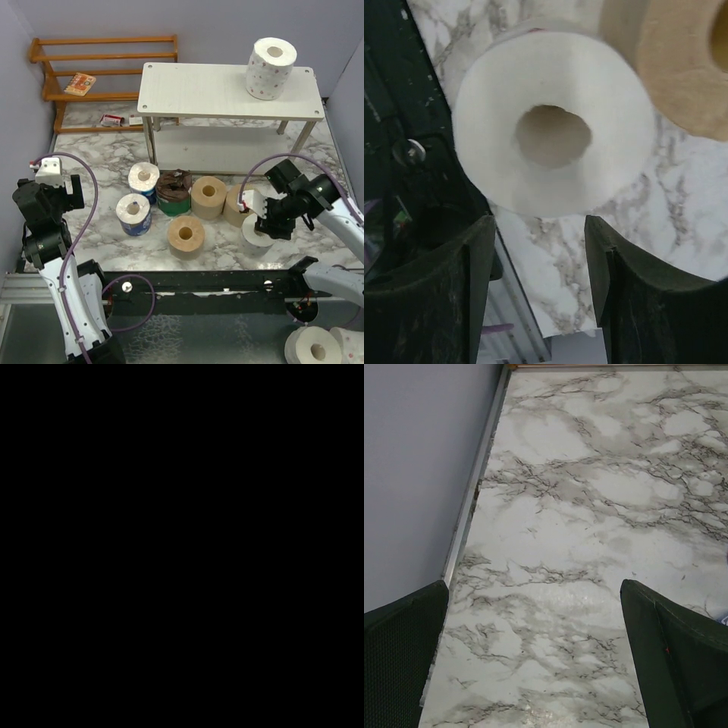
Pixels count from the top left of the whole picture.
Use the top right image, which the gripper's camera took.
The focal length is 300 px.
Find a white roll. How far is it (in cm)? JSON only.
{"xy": [550, 136], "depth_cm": 17.0}
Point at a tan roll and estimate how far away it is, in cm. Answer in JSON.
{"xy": [704, 61], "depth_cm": 14.8}
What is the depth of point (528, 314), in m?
0.43
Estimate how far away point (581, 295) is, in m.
0.41
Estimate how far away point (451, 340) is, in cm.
8.1
